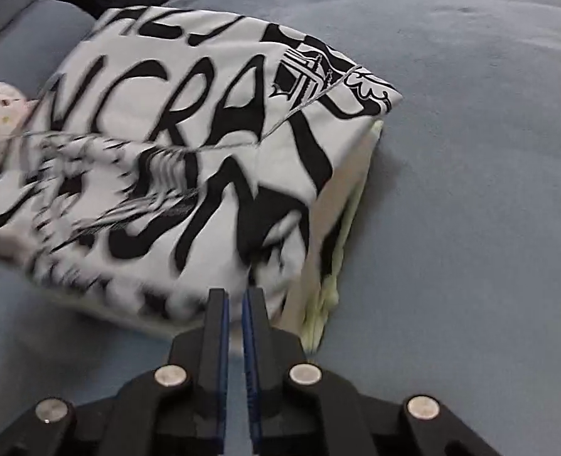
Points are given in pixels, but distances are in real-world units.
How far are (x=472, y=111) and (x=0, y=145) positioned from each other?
64.8 centimetres

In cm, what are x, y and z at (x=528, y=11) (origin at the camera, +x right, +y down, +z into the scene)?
(39.4, -31.3, 42.9)

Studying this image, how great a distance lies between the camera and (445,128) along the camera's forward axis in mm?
355

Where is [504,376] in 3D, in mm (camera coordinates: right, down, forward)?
(155, 103, 218)

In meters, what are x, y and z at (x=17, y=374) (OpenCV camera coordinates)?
(-0.269, 0.163, 0.314)

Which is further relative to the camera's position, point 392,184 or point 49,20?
point 49,20

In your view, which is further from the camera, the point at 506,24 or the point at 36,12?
the point at 36,12

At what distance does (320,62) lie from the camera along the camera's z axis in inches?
10.10

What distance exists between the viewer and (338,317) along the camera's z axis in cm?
27.5

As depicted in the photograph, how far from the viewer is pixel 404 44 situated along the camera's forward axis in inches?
17.65

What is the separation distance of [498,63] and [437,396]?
38.2 cm

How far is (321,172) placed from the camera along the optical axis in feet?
0.70

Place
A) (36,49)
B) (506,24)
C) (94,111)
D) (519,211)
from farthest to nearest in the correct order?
(36,49), (506,24), (519,211), (94,111)

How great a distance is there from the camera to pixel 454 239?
0.29m

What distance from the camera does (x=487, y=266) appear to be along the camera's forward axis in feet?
0.86

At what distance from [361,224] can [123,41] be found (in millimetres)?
253

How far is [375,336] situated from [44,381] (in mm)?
308

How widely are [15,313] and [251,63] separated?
38.2cm

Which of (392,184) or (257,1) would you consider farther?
(257,1)

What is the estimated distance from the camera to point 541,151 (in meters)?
0.30

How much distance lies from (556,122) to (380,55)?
237mm

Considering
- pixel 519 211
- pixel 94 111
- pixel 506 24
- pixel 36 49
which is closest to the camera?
pixel 94 111

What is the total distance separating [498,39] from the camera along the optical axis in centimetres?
40.9
